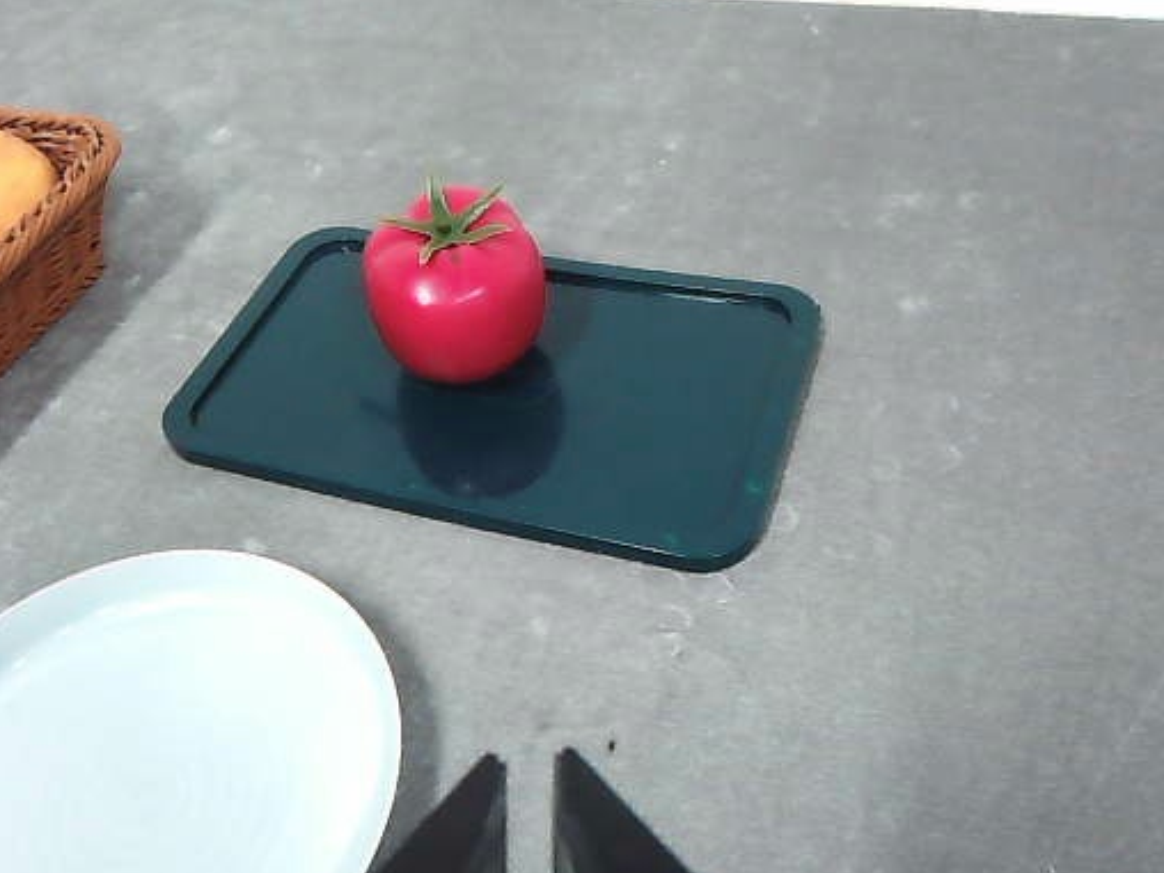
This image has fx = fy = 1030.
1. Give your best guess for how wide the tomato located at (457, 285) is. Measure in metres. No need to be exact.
0.07 m
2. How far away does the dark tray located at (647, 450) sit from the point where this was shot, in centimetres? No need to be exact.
42 cm
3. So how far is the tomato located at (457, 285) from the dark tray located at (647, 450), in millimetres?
101 mm
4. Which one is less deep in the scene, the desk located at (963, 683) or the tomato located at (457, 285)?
the desk
